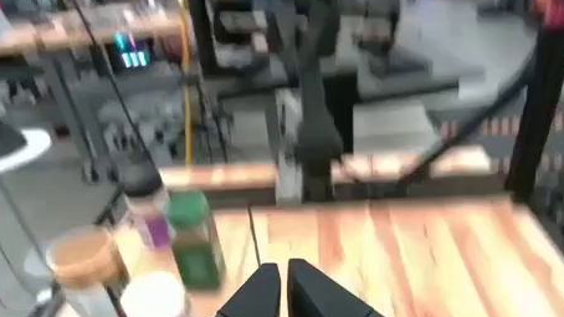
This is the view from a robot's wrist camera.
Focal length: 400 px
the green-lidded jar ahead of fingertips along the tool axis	26.8 cm
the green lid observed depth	39.4 cm
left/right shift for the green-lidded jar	Left: 6.2 cm
